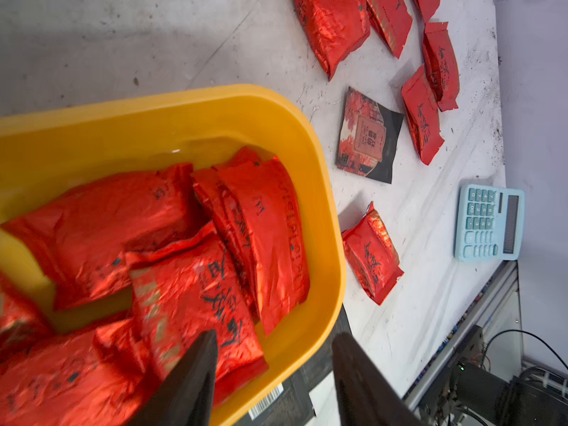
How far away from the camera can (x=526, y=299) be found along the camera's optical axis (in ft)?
1.928

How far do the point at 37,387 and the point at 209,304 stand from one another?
0.079 metres

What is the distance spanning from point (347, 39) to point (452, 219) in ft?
1.059

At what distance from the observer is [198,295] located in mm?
140

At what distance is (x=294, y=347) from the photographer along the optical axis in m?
0.166

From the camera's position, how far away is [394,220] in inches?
12.34

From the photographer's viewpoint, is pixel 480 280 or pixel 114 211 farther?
pixel 480 280

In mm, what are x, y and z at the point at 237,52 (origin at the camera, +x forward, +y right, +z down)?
(186, -37, -119)

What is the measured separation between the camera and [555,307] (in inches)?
21.67

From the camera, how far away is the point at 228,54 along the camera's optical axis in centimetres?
18.2

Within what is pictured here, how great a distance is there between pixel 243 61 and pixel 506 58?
0.534m

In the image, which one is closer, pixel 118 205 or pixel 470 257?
pixel 118 205

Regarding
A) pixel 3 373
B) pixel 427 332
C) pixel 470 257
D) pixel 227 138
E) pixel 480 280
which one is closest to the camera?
pixel 3 373

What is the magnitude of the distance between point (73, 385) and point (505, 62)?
0.700 metres

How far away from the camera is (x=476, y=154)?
42.4 cm

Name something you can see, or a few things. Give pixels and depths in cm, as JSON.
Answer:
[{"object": "yellow storage box", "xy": [127, 121], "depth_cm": 10.4}, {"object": "pale blue calculator", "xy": [489, 221], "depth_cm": 41.6}]

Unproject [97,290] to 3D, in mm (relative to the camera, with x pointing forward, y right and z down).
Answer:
(128, -101, 39)

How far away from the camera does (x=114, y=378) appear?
123 millimetres
